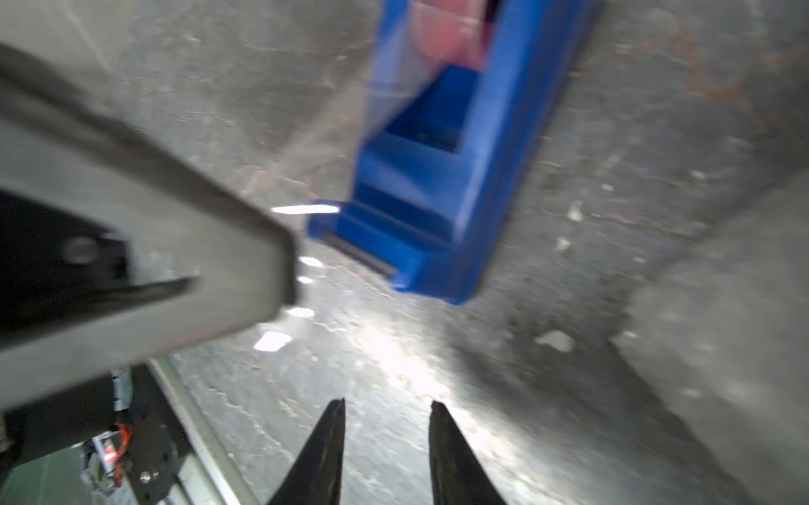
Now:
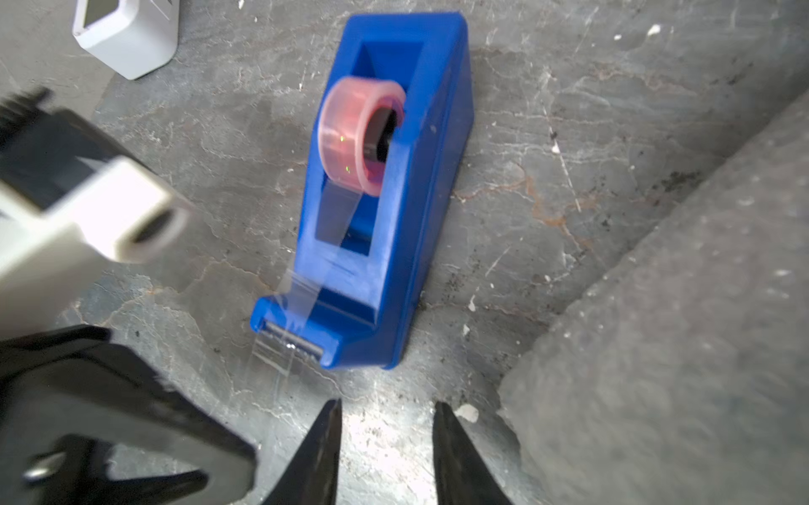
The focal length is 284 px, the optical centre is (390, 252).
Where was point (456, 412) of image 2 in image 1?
[541, 340]
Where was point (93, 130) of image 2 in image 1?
moved
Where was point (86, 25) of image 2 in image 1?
out of view
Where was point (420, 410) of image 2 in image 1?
[495, 334]
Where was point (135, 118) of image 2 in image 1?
[172, 18]
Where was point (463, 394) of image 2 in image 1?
[553, 319]
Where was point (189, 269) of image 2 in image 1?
[237, 179]
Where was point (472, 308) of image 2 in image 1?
[574, 217]
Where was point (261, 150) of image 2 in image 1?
[306, 37]
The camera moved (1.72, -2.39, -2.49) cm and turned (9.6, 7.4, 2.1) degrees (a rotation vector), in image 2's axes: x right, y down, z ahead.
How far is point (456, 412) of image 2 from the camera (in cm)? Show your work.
In image 1: (541, 340)
Lens distortion: small, but non-square pixels can throw off triangulation
Estimated depth ≈ 14.7 cm
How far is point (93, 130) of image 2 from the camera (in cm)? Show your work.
In image 1: it moved, so can't triangulate
Estimated depth ≈ 9.7 cm
